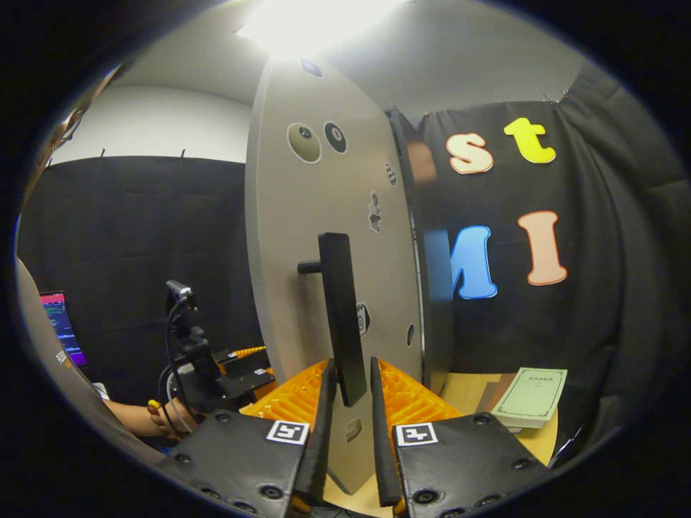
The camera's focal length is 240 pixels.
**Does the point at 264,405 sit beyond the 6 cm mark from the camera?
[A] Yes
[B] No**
A

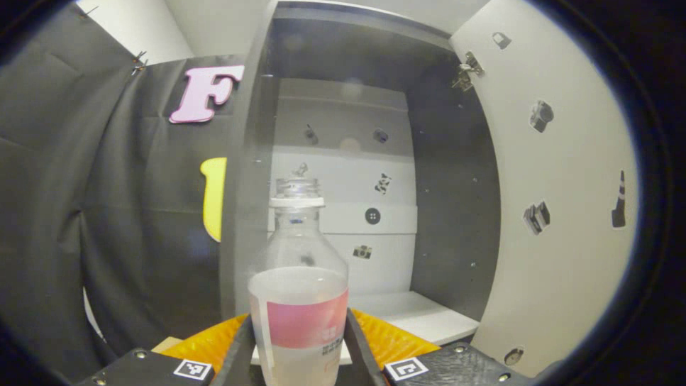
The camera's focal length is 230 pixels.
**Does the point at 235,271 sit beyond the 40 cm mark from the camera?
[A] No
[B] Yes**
A

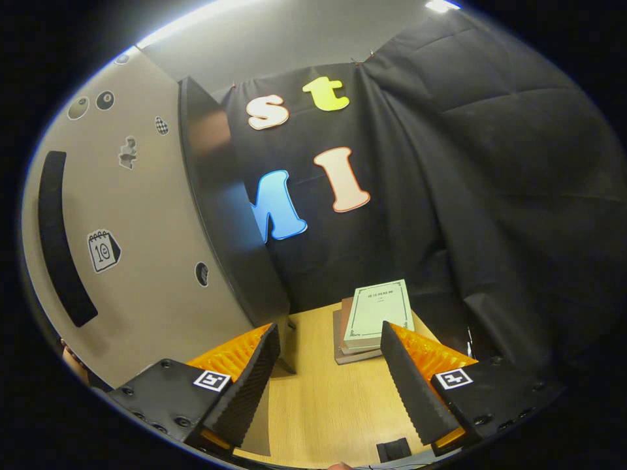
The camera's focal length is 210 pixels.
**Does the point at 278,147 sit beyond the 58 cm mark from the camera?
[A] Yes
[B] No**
A

